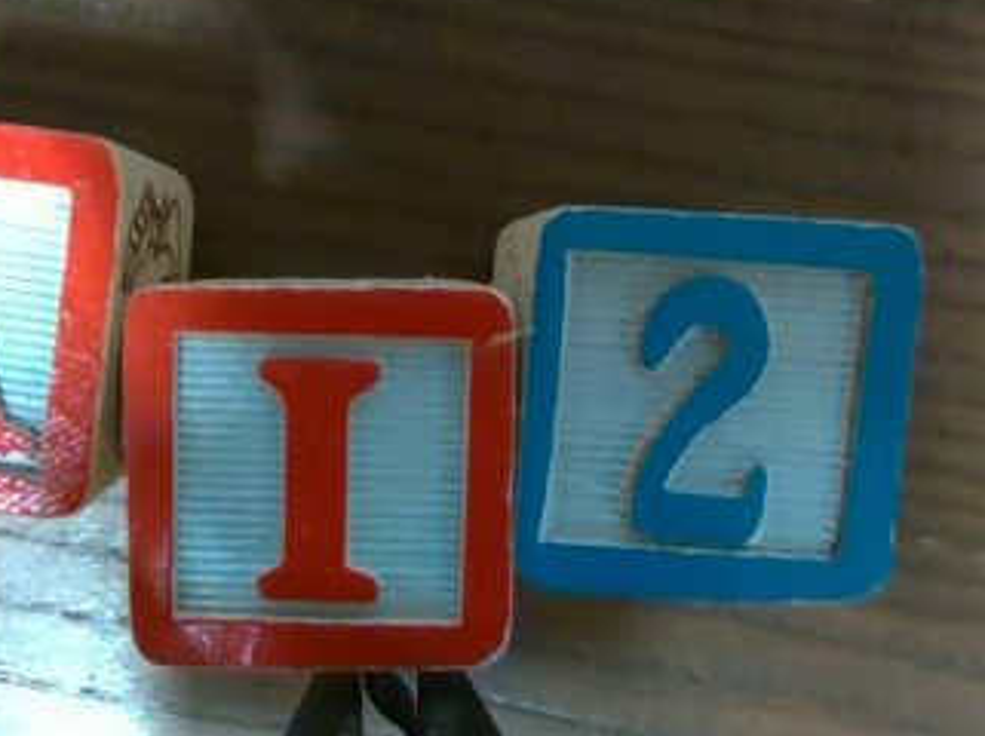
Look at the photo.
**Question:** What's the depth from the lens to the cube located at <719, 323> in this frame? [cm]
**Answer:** From the viewpoint of this photo, the cube located at <719, 323> is 7.6 cm away.

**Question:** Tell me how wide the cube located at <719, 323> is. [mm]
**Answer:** The cube located at <719, 323> has a width of 29 mm.

